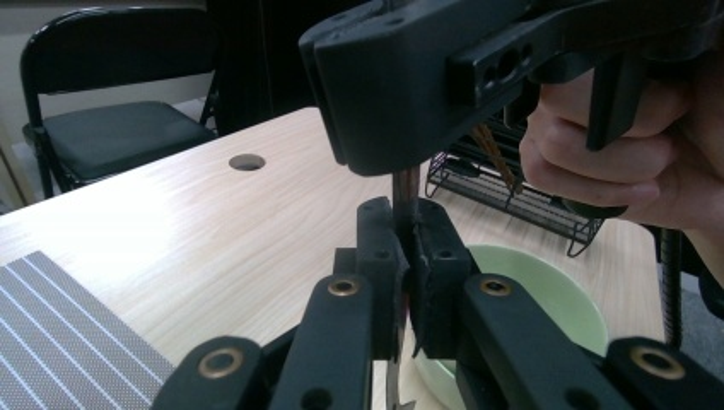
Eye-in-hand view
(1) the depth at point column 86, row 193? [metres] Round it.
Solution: The camera is 0.42 m from point column 86, row 193.
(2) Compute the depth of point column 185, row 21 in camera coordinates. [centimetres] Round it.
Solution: Around 86 cm.
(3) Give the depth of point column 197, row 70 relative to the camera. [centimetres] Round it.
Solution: Its depth is about 100 cm.
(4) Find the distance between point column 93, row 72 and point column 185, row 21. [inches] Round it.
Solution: About 9 in.
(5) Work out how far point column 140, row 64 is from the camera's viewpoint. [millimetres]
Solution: Approximately 846 mm.
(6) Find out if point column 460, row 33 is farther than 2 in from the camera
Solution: Yes
